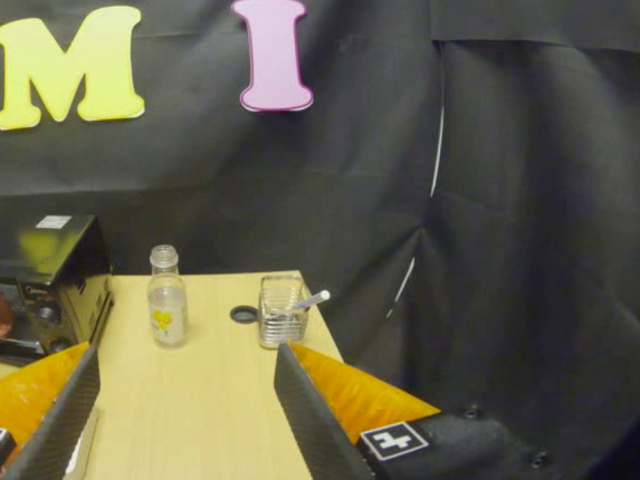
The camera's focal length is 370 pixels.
Q: Quick one: the table at <182, 450> or the surface at <301, 151>, which is farther out from the camera?
A: Comparing how far the surface at <301, 151> and the table at <182, 450> are from the camera, the farther is the surface at <301, 151>.
Q: i need the depth for the surface at <270, 242>
Give it in m.
A: The surface at <270, 242> has a depth from the camera of 0.847 m.
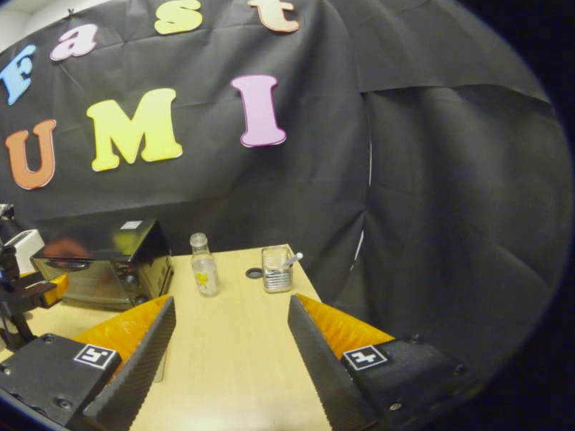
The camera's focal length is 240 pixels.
Q: Quick one: the bare wooden table at <236, 384> or the surface at <83, 348>, which is farther out from the camera?
A: Comparing how far the surface at <83, 348> and the bare wooden table at <236, 384> are from the camera, the farther is the bare wooden table at <236, 384>.
Q: i need the depth for the surface at <121, 198>
Give it in m.
A: The surface at <121, 198> has a depth from the camera of 0.672 m.
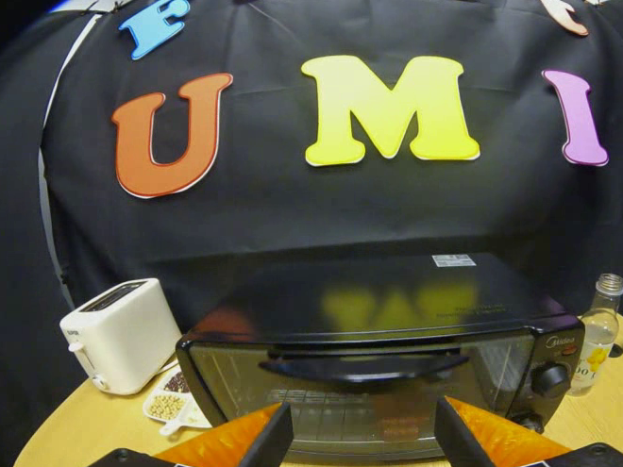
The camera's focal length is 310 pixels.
Q: Quick one: the electric oven at <378, 359> or the white toaster at <118, 334>, which is farther out from the camera?
A: Comparing how far the white toaster at <118, 334> and the electric oven at <378, 359> are from the camera, the farther is the white toaster.
Q: i need the depth for the control knob at <550, 379>
Give it in m.
A: The control knob at <550, 379> has a depth from the camera of 0.139 m.
